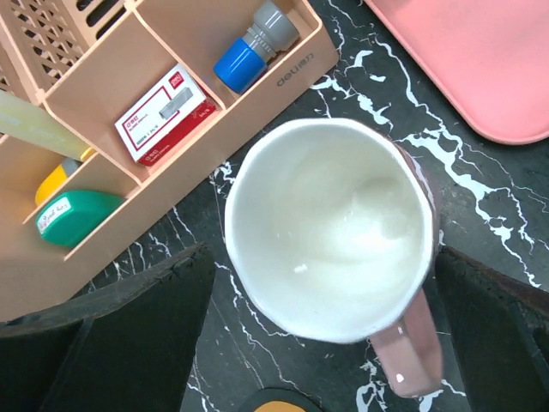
Q1. After the wrist spins the camera 360 degrees about its viewing axis, where does the pink tray at x=524, y=59 appear, left or right? Return JSON.
A1. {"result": "right"}

Q2. To get the pink tray at x=524, y=59 more centred, should the arm rotate the camera a bit left? Return JSON.
A2. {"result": "no"}

